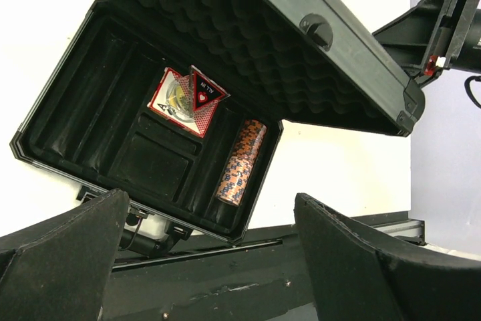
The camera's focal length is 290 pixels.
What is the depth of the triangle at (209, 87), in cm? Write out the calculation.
Real size ≈ 4.2 cm
Opposite edges: (192, 88), (221, 87)
Size in pixels = √((221 - 192)² + (88 - 87)²) = 29 px
Distance = focal length · real size / size in pixels = 290 · 4.2 / 29 = 42.0 cm
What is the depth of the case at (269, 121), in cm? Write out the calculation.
Real size ≈ 40.0 cm
Opposite edges: (23, 121), (415, 121)
Size in pixels = 415 - 23 = 392 px
Distance = focal length · real size / size in pixels = 290 · 40.0 / 392 = 29.6 cm
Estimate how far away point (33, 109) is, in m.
0.306
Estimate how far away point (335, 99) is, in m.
0.323
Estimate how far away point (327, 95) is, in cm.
32.9
